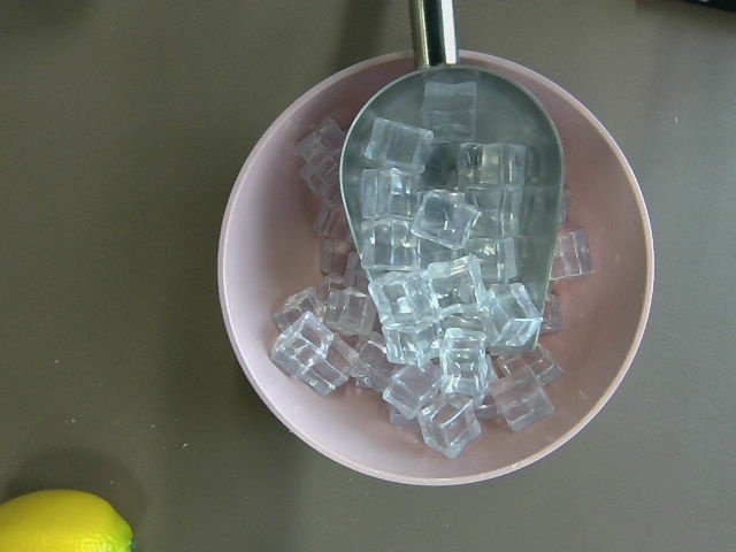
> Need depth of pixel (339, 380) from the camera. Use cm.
27.8 cm.
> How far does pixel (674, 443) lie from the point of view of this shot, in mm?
346 mm.
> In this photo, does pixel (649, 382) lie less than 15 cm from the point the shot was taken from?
No.
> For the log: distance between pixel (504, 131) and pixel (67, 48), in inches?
10.9 in.
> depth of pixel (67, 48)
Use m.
0.332 m.
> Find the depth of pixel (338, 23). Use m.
0.332 m.
